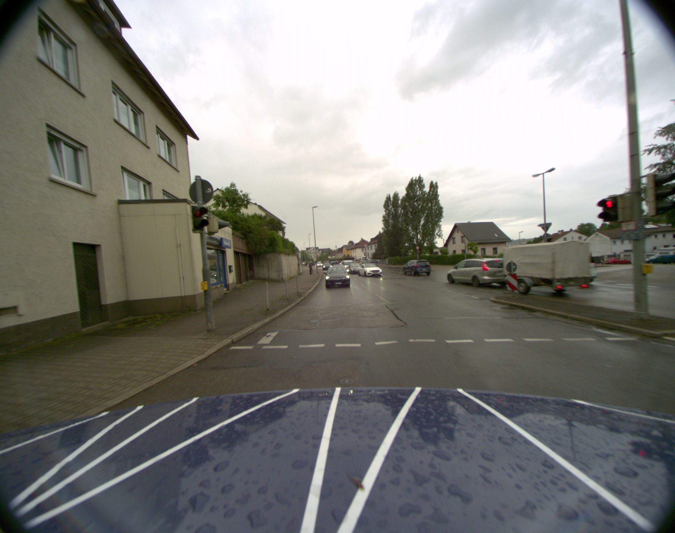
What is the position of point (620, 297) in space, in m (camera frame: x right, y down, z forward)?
(10.39, 1.06, 8.75)

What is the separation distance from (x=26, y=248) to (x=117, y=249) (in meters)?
2.68

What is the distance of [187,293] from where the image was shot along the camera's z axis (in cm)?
821

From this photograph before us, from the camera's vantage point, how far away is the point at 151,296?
26.3ft

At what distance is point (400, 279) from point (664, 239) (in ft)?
270

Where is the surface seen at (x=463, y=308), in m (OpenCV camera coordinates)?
(4.36, 1.37, 8.32)

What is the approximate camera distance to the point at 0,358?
14.6ft

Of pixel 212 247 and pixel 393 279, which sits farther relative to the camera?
pixel 393 279

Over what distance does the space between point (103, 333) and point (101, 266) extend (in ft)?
6.53

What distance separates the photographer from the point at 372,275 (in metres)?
25.9

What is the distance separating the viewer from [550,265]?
352 inches

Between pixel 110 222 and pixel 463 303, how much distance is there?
12.4m

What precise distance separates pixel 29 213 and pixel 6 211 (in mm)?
390

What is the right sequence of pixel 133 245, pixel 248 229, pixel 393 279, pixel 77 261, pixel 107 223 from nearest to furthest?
pixel 77 261 < pixel 107 223 < pixel 133 245 < pixel 248 229 < pixel 393 279

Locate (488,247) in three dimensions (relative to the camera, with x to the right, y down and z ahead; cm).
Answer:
(3087, -442, 4894)

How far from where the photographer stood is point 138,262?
7919 millimetres

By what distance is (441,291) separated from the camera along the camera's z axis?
41.2 feet

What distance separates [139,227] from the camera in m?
7.88

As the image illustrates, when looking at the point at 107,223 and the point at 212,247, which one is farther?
the point at 212,247

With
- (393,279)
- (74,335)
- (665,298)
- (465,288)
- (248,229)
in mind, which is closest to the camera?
(74,335)

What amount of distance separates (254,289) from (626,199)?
49.8ft

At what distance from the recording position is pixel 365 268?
26395mm

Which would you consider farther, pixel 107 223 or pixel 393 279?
pixel 393 279
